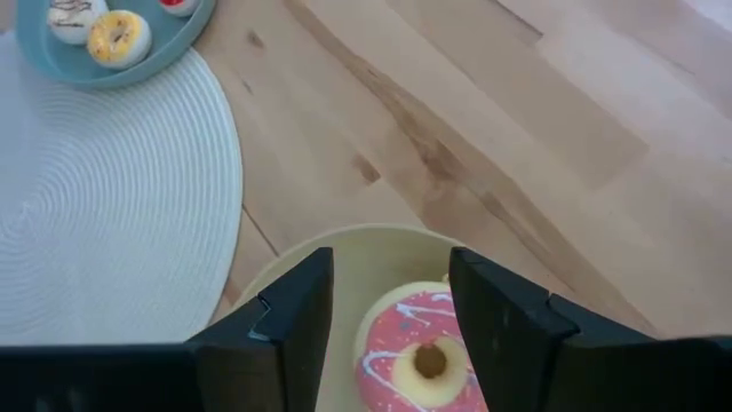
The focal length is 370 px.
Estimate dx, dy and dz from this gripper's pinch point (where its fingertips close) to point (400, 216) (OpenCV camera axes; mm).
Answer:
(13, -11, 127)

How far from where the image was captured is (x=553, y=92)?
23.6cm

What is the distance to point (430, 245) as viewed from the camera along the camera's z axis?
21.5 centimetres

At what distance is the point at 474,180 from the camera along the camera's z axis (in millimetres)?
233

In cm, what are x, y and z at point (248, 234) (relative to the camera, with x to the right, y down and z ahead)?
(-7.8, 1.9, 25.2)

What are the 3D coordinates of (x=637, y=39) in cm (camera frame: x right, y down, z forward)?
(17.4, -10.5, 23.3)

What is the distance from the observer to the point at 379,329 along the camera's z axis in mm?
189

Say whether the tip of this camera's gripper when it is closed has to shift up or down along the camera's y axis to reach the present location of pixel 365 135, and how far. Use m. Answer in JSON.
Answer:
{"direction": "up", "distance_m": 0.066}

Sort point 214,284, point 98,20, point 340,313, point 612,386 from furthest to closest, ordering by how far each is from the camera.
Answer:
point 98,20 → point 214,284 → point 340,313 → point 612,386

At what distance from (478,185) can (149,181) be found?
23.5 cm

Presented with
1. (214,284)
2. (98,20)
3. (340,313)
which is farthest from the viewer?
(98,20)

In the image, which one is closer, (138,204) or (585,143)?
(585,143)

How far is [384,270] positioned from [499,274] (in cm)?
14.0

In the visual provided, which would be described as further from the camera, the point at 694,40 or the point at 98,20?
the point at 98,20

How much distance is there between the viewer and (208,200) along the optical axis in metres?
0.261

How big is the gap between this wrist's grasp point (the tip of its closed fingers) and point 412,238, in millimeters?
109

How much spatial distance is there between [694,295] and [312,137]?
24.3 centimetres

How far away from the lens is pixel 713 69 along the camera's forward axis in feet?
0.725

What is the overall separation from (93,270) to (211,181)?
108mm

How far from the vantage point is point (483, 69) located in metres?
0.248

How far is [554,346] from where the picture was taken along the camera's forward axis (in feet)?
0.198

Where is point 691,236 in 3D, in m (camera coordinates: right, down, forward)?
(0.182, 0.017, 0.204)

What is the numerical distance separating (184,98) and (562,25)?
276 millimetres

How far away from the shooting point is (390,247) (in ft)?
0.731

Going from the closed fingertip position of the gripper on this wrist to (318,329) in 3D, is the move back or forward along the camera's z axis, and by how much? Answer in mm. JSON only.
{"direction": "back", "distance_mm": 28}

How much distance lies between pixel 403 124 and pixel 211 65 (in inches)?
6.33
